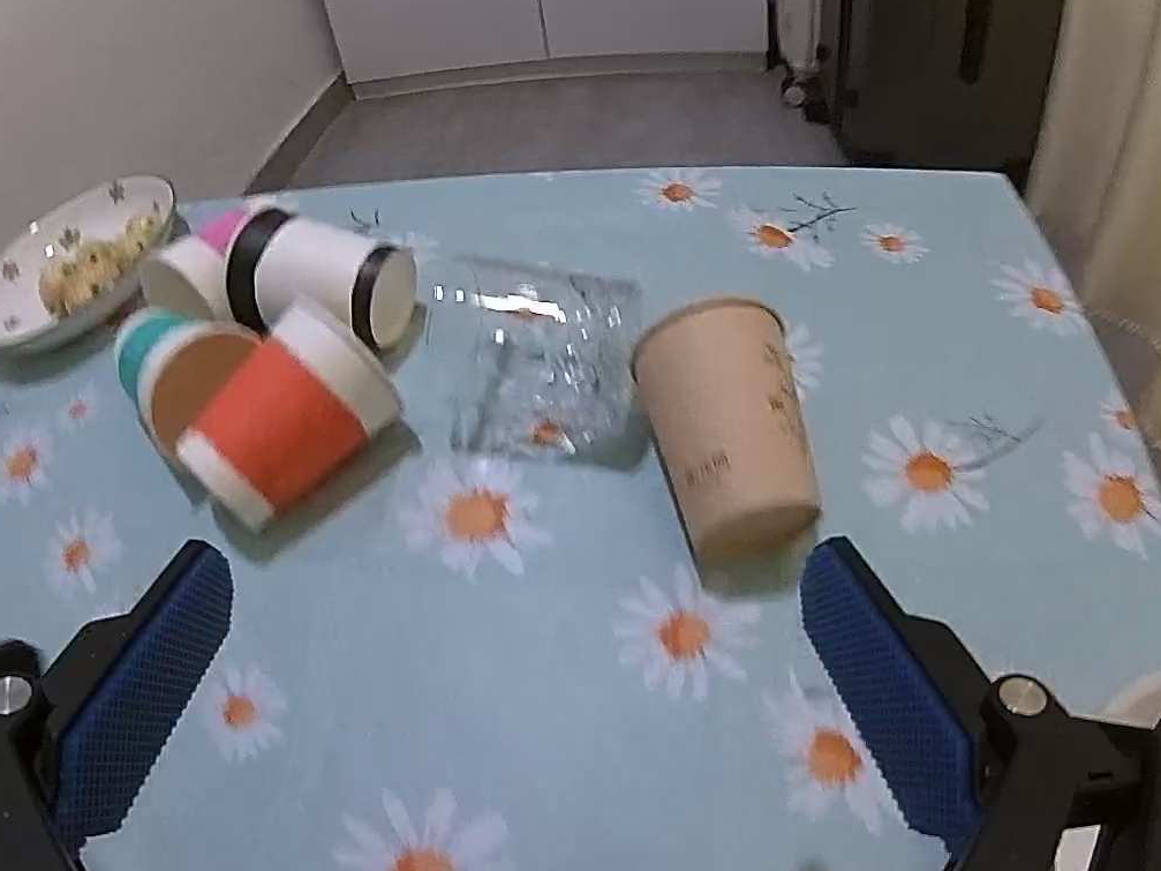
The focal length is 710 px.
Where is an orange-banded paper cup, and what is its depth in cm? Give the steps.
Location: (311, 397)
Opposite edges: (238, 370), (336, 469)
Apparent size = √((336 - 238)² + (469 - 370)²) = 139 px
Actual size ≈ 6.3 cm
Distance from the camera = focal length · actual size / apparent size = 710 · 6.3 / 139 = 32.2 cm
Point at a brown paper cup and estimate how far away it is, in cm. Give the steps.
Location: (715, 382)
Opposite edges: (698, 304), (753, 552)
Apparent size = √((753 - 698)² + (552 - 304)²) = 254 px
Actual size ≈ 9.9 cm
Distance from the camera = focal length · actual size / apparent size = 710 · 9.9 / 254 = 27.7 cm
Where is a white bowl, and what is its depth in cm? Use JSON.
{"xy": [10, 320], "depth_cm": 47.8}
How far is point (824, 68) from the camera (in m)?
1.139
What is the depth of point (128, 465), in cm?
35.7
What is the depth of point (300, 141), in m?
1.471
